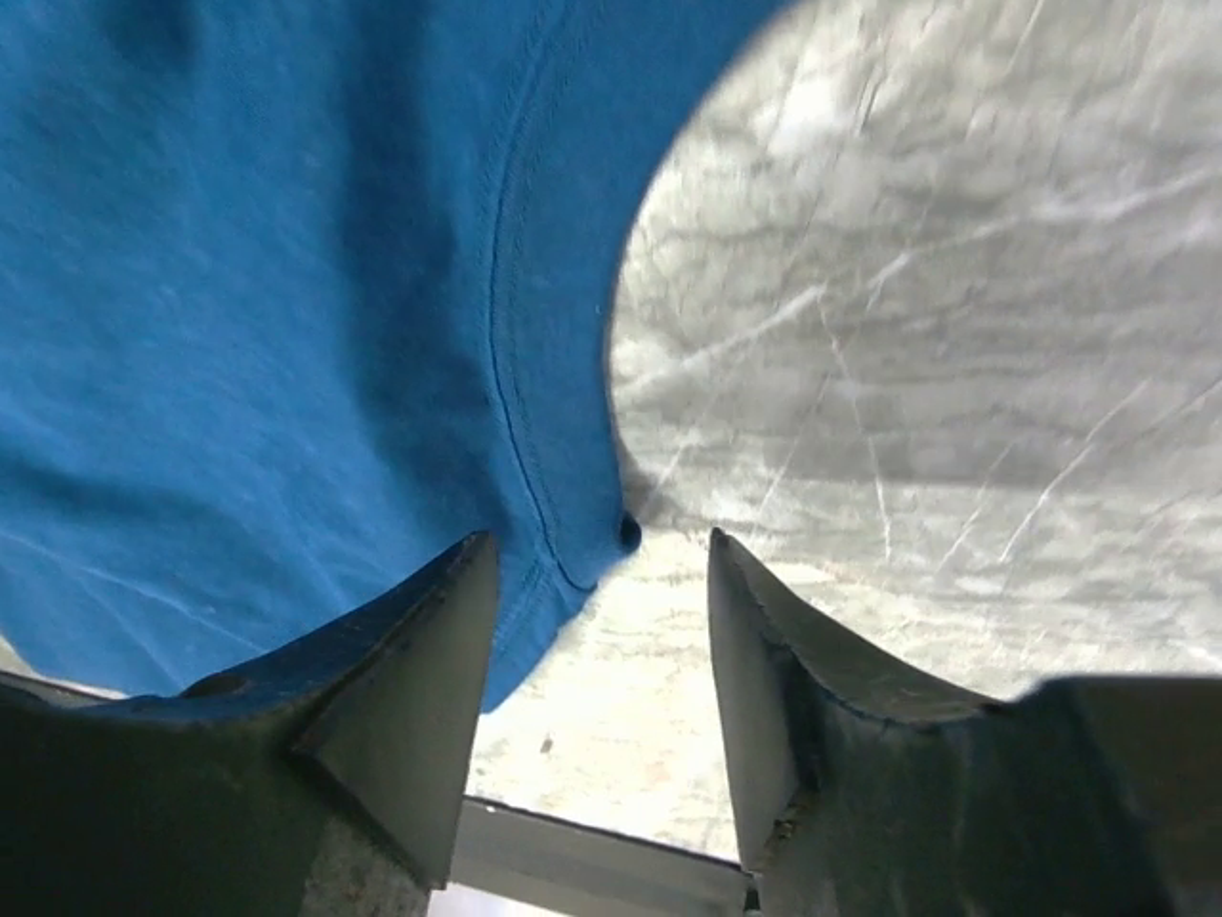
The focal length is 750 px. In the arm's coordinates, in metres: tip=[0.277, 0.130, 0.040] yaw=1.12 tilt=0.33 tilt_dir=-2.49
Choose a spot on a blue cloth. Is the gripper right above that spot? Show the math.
Blue cloth: pixel (312, 234)
Going straight down, the gripper lands at: (640, 455)
Gap right in the image ≈ -0.066 m
Gap up in the image ≈ 0.048 m
Image right, in the arm's axes = (cos(yaw), sin(yaw)) = (cos(1.12), sin(1.12)) = (0.436, 0.900)
Image up, in the arm's axes = (-sin(yaw), cos(yaw)) = (-0.900, 0.436)
Move = gap right · image right + gap up · image up = -0.066 · (0.436, 0.900) + 0.048 · (-0.900, 0.436) = (-0.072, -0.038) m
Goal = tip + move = (0.277, 0.130) + (-0.072, -0.038) = (0.205, 0.092) m
Distance to move = √((-0.072)² + (-0.038)²) = 0.081 m
Lined up (within 0.02 m)? 0.081 ≥ 0.02, so no
